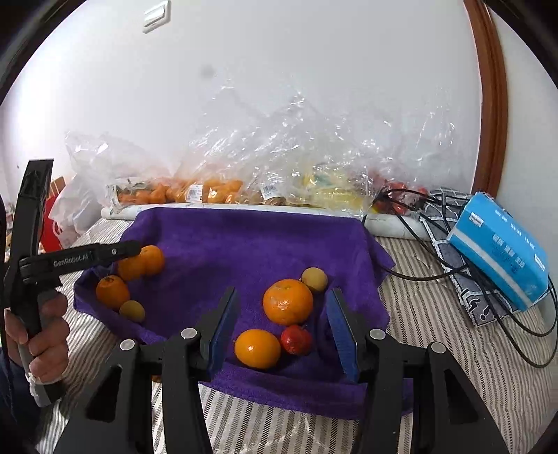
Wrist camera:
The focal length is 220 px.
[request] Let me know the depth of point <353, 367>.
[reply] Approx. 6.7 cm.
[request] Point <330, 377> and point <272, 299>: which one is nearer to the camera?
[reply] Point <330, 377>.
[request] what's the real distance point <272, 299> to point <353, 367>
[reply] Approx. 11.1 cm.
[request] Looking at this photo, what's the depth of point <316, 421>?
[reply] Approx. 10.9 cm.
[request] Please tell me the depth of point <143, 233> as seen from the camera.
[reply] Approx. 28.2 cm.
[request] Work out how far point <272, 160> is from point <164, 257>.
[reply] Approx. 23.6 cm.
